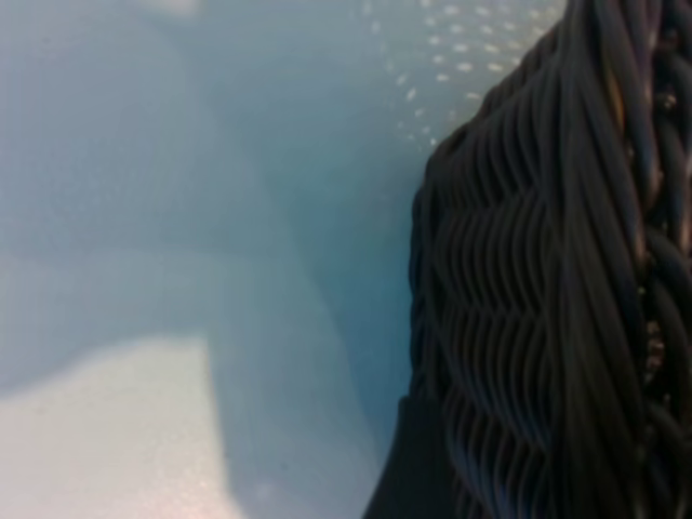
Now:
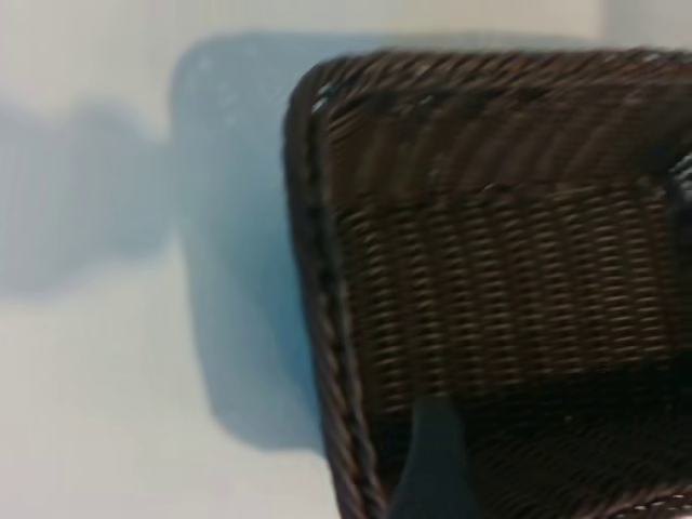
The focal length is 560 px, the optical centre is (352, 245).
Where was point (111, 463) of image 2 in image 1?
out of view
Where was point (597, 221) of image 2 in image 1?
out of view
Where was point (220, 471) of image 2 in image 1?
out of view
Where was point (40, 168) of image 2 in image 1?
out of view
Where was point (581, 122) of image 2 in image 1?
out of view
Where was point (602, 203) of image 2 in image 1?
out of view
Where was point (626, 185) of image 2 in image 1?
out of view
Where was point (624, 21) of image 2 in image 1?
out of view
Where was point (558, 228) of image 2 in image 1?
out of view
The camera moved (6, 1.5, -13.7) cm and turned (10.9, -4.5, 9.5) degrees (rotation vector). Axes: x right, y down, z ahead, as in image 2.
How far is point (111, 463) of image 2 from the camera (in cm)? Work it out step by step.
Same point in image 1: out of view, so can't triangulate
Estimated depth ~ 20.4 cm
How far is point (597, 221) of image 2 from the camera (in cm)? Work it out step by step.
Same point in image 1: out of view, so can't triangulate
Estimated depth ~ 27.2 cm
